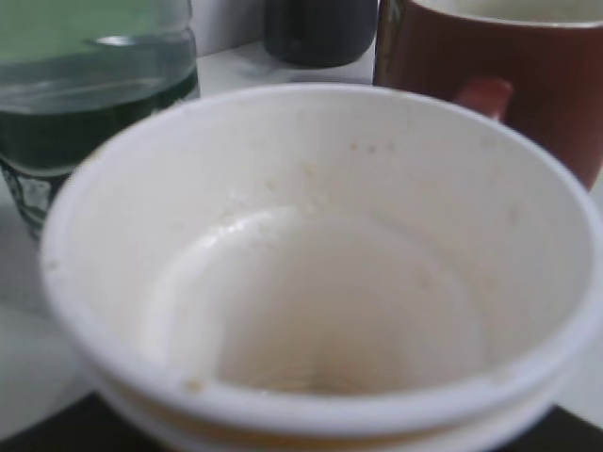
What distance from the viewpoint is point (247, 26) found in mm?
407

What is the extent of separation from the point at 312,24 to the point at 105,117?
0.249 m

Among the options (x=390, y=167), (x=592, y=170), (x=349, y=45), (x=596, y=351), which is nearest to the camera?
(x=390, y=167)

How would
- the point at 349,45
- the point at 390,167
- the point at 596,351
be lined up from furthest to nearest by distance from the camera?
1. the point at 349,45
2. the point at 596,351
3. the point at 390,167

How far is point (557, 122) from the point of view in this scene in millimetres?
151

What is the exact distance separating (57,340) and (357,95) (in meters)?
0.122

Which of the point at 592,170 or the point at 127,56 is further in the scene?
the point at 592,170

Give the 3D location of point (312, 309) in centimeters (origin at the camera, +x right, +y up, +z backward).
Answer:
(0.3, -2.4, -11.4)

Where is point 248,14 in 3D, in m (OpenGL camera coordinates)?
(-0.046, 0.169, -0.403)

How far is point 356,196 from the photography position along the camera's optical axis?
105 mm

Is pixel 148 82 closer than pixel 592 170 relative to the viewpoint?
Yes

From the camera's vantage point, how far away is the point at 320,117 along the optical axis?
0.099 metres

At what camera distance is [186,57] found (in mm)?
122

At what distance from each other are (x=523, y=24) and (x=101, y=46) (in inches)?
4.58

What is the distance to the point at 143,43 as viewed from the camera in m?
0.109

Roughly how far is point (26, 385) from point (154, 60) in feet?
0.328

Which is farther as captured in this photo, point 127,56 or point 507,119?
point 507,119

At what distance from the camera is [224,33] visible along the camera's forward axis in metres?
0.394

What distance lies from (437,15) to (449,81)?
0.85 inches

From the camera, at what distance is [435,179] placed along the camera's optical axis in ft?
0.318

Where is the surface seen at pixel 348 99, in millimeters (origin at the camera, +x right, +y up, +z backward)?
(10, 23, -97)

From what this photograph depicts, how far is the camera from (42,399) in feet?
0.431

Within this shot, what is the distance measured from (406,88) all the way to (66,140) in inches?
4.65
